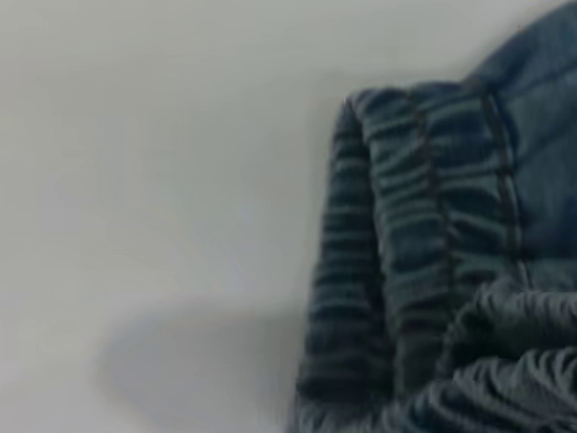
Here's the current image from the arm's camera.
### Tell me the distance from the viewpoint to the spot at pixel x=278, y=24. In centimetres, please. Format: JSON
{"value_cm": 36.4}

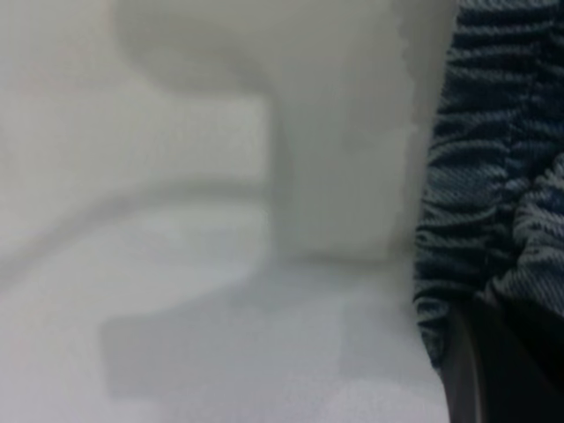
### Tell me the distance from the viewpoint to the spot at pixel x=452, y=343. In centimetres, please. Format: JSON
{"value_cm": 11.3}

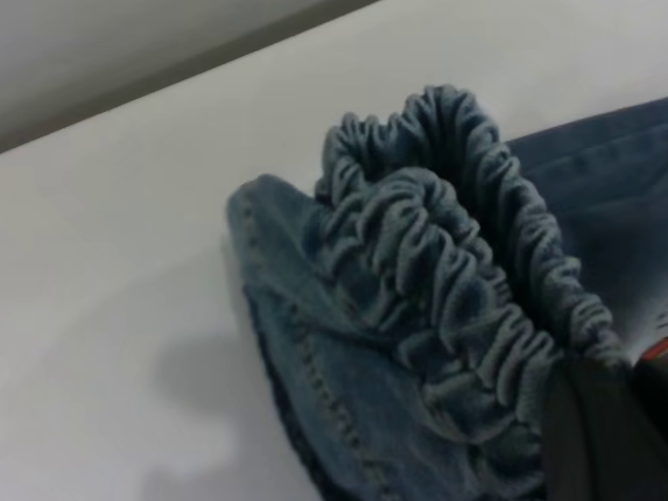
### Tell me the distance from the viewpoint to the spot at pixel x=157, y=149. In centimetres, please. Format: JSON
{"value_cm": 44.1}

